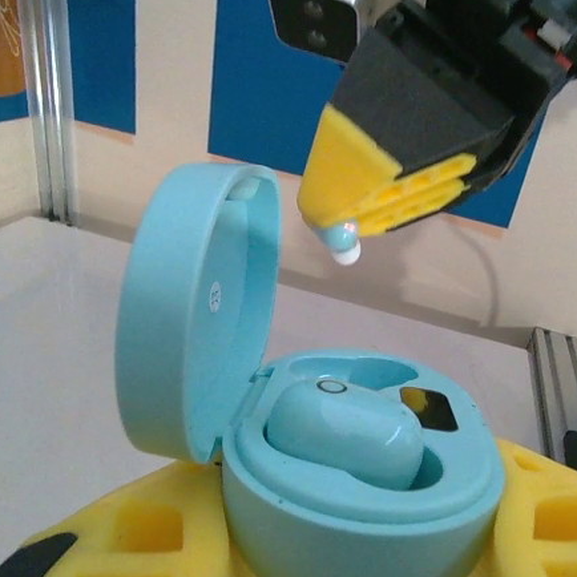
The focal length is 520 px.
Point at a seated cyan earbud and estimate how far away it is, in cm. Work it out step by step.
Pixel: (345, 444)
Edges: (274, 402), (422, 454)
Size in pixels = √((422 - 274)² + (454 - 402)²) = 157 px
Real size ≈ 2.1 cm
Distance from the camera = focal length · real size / size in pixels = 520 · 2.1 / 157 = 7.0 cm
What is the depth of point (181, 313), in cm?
5.8
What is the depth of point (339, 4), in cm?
21.1
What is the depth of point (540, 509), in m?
0.07
